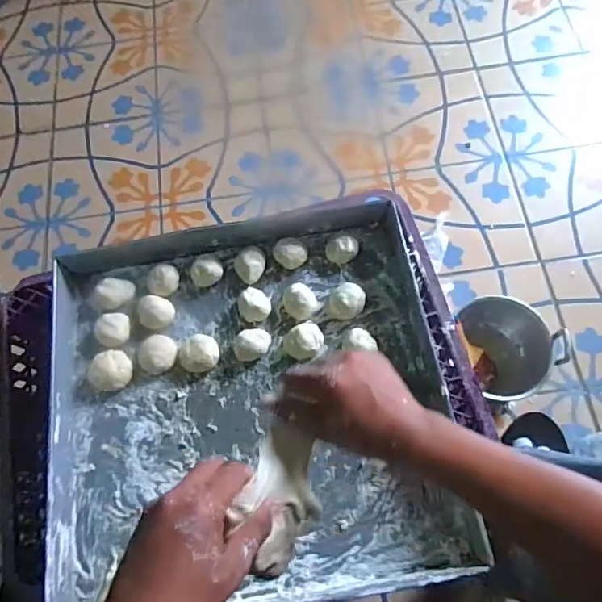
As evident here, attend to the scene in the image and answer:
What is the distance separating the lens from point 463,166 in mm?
1045

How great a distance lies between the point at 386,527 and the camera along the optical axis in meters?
0.553

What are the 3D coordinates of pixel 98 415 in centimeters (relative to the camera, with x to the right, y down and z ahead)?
(-25.7, 14.5, 61.5)

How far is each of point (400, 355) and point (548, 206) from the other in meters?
0.602

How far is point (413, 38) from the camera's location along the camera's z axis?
115.7 cm

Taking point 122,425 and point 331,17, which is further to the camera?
point 331,17

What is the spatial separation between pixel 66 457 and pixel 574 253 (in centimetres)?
95.4

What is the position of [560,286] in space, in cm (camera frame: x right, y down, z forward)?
(50.3, -2.9, 94.2)

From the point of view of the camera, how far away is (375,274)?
2.152 feet

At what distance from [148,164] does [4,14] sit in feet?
2.059

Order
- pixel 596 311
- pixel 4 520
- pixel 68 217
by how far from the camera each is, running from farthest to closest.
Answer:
pixel 68 217, pixel 596 311, pixel 4 520

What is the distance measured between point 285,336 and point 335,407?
25.3cm

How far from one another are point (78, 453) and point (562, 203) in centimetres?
98.5

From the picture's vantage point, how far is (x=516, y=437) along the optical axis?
2.742 ft

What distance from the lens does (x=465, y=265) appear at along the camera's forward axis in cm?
95.7

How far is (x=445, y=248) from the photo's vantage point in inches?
37.77

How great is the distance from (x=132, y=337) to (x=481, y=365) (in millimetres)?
571

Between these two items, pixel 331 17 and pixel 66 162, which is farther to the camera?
pixel 331 17

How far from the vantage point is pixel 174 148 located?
3.614ft

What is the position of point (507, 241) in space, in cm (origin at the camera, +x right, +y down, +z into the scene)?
(41.7, -12.0, 97.9)

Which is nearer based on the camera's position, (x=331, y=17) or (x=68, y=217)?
(x=68, y=217)

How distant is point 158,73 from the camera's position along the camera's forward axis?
3.856ft

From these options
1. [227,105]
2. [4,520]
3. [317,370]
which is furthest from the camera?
[227,105]
